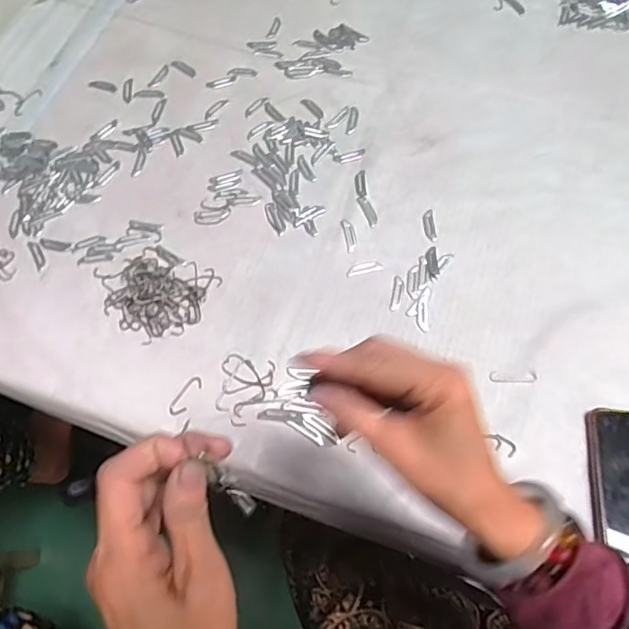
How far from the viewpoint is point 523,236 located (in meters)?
0.564

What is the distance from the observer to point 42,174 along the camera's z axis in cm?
57.9

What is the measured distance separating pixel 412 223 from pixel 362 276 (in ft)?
0.263

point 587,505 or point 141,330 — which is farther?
point 141,330

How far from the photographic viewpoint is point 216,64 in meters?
0.647

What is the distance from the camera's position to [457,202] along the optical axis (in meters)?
0.577

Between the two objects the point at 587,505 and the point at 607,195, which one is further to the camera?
the point at 607,195

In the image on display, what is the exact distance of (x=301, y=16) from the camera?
684 millimetres

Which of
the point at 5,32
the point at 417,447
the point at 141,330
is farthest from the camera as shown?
the point at 5,32

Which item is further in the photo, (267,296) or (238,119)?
(238,119)

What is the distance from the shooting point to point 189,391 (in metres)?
0.491

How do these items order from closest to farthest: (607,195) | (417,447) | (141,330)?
(417,447), (141,330), (607,195)

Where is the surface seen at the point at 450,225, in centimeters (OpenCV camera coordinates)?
(13.8, -9.1, 56.5)

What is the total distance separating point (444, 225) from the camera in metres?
0.565

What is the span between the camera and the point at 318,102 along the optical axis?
2.053 feet

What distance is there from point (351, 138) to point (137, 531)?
19.14 inches

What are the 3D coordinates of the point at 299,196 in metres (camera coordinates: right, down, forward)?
(-0.016, -0.123, 0.575)

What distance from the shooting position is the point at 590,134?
24.48 inches

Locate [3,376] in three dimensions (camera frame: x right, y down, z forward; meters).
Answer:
(-0.279, 0.055, 0.486)

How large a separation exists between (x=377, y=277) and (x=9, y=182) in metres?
0.399

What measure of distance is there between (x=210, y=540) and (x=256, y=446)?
8.85 inches

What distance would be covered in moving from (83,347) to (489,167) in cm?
45.1

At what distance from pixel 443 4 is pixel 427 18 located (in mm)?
35
